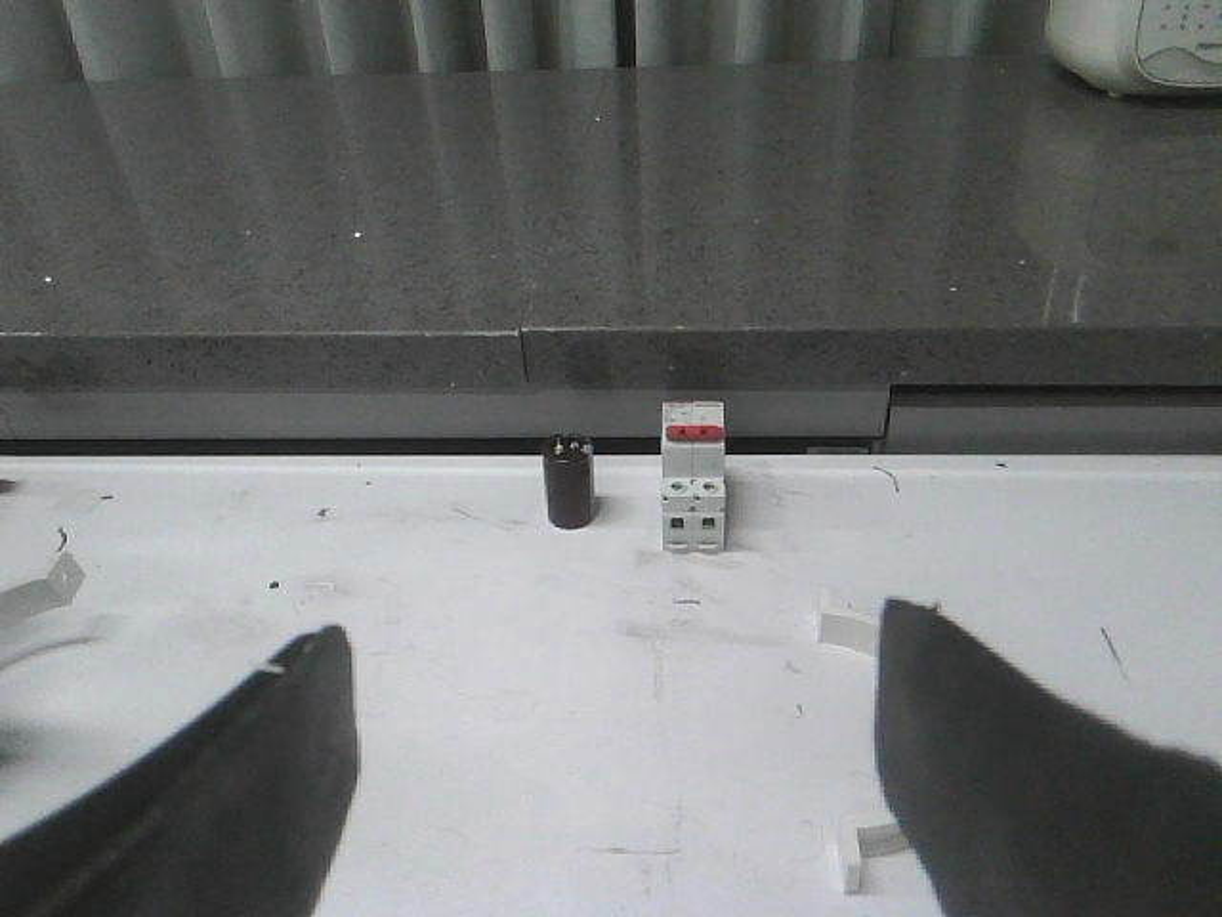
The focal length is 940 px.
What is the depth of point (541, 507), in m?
0.58
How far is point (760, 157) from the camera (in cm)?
80.5
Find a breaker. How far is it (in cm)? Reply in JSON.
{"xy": [694, 425], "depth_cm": 52.1}
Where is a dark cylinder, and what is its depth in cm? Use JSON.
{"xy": [566, 449], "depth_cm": 54.2}
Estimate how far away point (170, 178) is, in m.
0.84
